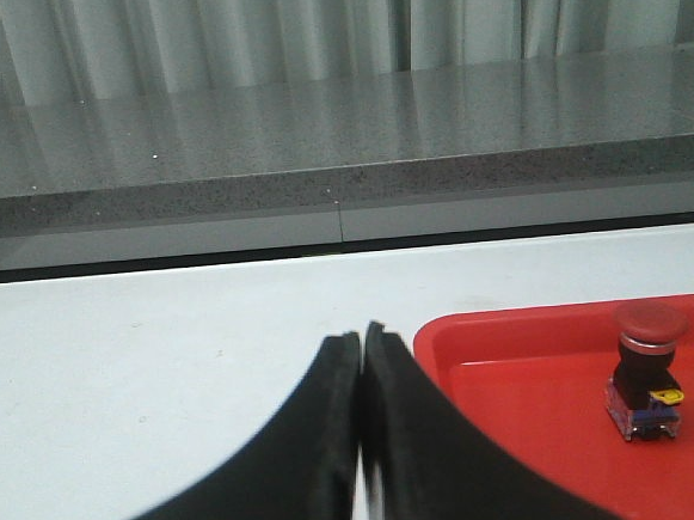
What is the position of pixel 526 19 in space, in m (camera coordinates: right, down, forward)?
(0.333, -0.446, 1.079)

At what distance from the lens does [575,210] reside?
60.3 centimetres

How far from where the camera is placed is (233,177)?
0.594 m

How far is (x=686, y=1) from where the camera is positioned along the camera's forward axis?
107.4cm

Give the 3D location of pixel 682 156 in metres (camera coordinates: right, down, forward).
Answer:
(0.329, -0.102, 0.572)

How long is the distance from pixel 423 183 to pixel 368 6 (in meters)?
0.601

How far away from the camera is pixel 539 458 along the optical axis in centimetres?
34.8

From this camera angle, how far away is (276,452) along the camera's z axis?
0.072m

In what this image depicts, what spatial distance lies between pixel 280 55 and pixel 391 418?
3.662 ft

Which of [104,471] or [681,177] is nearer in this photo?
[104,471]

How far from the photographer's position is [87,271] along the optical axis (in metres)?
0.639

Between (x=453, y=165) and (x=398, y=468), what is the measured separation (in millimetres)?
537

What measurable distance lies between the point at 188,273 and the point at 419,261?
240 mm

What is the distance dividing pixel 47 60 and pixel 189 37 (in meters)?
0.259

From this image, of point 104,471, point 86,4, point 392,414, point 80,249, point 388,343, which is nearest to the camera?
point 392,414

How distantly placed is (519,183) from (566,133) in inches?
3.34

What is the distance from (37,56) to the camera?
1.070 meters

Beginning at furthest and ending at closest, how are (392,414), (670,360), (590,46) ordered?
(590,46)
(670,360)
(392,414)

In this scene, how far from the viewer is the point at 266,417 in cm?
41.0

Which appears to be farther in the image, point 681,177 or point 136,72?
point 136,72

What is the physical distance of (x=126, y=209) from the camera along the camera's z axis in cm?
61.0

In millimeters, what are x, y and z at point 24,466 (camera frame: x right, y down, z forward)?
(-206, 132, 390)

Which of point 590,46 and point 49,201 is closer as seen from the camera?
point 49,201
